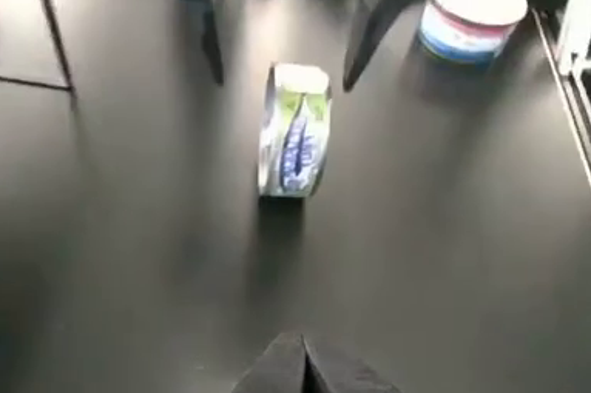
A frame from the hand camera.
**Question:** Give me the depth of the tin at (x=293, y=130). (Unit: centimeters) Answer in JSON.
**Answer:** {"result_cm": 29.3}

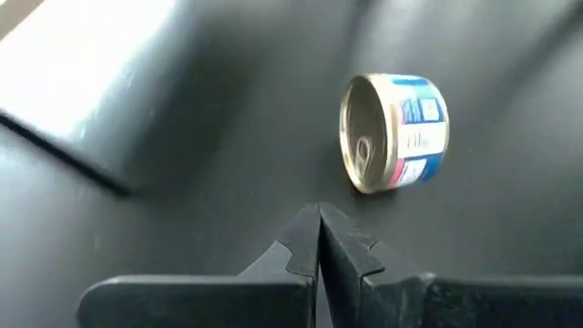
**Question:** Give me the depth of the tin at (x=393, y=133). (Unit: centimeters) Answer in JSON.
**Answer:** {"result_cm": 17.9}

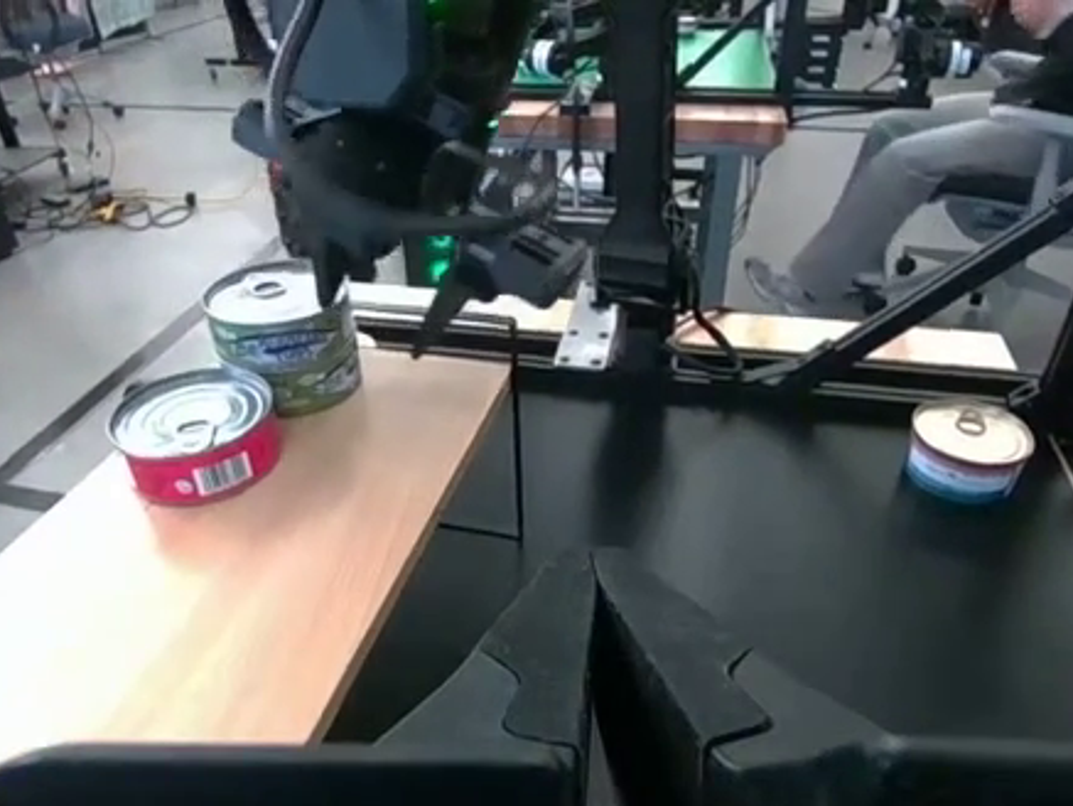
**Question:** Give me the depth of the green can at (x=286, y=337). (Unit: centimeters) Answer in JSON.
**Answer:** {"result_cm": 44.8}

